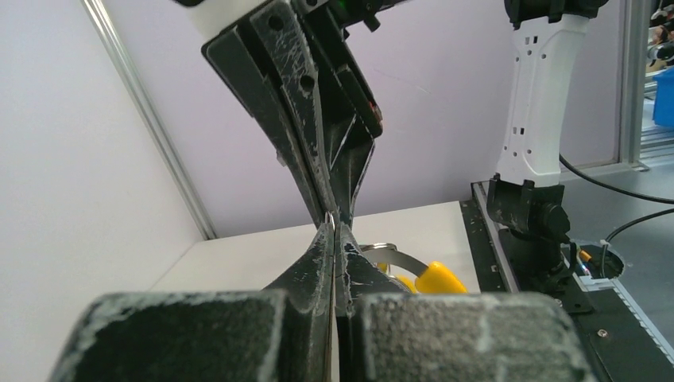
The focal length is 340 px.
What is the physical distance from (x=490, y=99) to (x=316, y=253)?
0.71 metres

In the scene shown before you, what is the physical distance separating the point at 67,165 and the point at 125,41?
0.33 metres

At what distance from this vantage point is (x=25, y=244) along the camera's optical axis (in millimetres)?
570

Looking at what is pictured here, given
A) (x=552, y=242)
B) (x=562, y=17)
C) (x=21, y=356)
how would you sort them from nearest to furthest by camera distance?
1. (x=562, y=17)
2. (x=552, y=242)
3. (x=21, y=356)

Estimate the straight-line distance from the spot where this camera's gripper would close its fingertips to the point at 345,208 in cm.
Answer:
3.4

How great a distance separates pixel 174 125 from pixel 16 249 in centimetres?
42.3

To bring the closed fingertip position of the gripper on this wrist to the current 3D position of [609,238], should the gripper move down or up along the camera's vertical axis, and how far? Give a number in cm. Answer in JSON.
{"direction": "down", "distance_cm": 4.9}

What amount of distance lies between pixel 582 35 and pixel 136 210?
2.855ft

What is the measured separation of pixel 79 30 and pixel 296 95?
2.681 ft

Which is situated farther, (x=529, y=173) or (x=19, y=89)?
(x=19, y=89)

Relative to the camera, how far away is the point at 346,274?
0.09 m

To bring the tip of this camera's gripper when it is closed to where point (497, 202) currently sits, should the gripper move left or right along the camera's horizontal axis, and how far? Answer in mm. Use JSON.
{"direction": "right", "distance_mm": 213}

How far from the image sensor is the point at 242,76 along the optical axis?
0.18 meters

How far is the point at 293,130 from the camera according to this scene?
0.18 meters

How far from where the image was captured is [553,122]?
40.3 cm

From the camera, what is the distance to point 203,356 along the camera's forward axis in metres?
0.03

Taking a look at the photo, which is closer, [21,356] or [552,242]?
[552,242]

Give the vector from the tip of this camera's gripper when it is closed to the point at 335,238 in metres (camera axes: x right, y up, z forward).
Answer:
(0.001, 0.001, -0.023)

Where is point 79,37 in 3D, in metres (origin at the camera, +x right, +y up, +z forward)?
(-0.551, 0.331, 0.717)

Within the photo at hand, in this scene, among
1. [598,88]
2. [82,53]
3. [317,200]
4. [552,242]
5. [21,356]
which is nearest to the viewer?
[317,200]

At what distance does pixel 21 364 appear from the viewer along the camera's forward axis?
0.54 metres

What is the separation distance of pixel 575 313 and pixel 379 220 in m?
0.42

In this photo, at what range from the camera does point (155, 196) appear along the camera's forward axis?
0.84 m

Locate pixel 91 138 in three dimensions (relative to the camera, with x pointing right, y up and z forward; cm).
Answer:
(-51.9, 11.6, 70.8)

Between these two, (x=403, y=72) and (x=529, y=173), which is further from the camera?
(x=403, y=72)

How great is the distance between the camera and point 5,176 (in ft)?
1.83

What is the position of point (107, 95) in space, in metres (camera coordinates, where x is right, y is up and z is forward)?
(-0.521, 0.221, 0.761)
